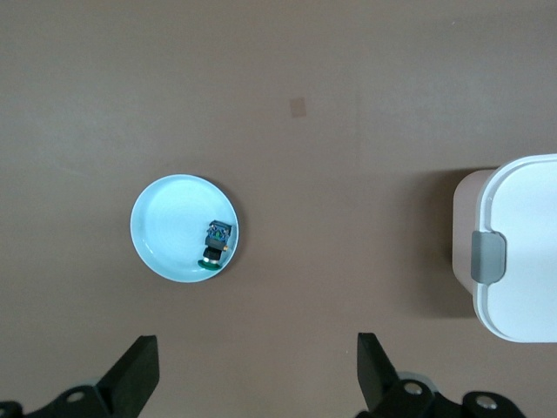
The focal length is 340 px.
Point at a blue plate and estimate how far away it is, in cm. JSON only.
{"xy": [172, 213], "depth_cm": 57.8}
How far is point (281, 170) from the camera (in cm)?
55.7
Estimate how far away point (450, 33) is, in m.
0.51
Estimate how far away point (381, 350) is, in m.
0.13
